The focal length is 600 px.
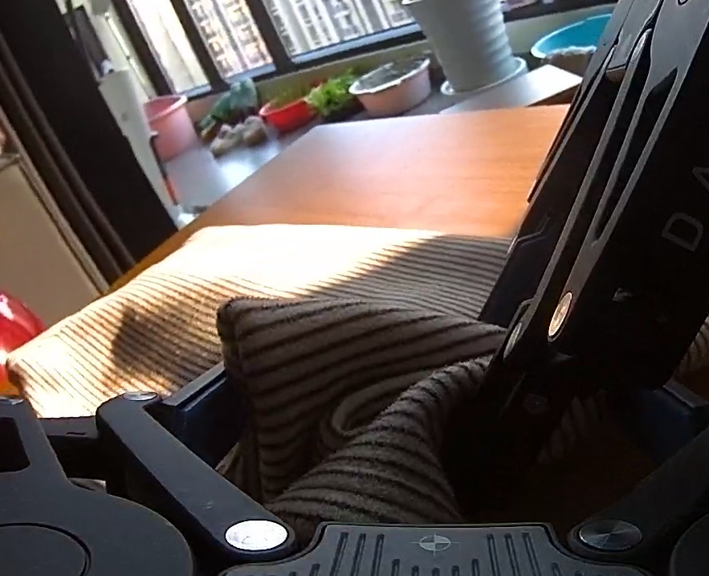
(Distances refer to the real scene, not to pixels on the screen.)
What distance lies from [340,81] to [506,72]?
0.93 meters

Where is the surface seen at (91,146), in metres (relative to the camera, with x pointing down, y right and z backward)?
(-0.314, -0.631, -1.307)

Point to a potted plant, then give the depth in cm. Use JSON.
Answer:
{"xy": [454, 30], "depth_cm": 178.9}

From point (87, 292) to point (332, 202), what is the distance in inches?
23.12

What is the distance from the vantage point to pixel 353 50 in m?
2.63

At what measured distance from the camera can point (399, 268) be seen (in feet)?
0.85

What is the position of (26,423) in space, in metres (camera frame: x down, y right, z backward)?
(0.023, -0.053, -0.085)

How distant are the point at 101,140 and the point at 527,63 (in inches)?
55.21

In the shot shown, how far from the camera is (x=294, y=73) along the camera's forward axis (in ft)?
9.67

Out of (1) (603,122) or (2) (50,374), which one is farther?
(2) (50,374)

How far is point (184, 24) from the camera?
3.34 m

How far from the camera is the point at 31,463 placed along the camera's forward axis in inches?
2.88

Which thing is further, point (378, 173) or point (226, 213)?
point (226, 213)

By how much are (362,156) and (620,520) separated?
0.42 m

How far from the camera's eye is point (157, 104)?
141.64 inches

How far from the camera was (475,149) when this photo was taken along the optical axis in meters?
0.38

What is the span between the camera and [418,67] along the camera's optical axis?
2235mm

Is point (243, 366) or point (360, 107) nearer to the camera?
point (243, 366)
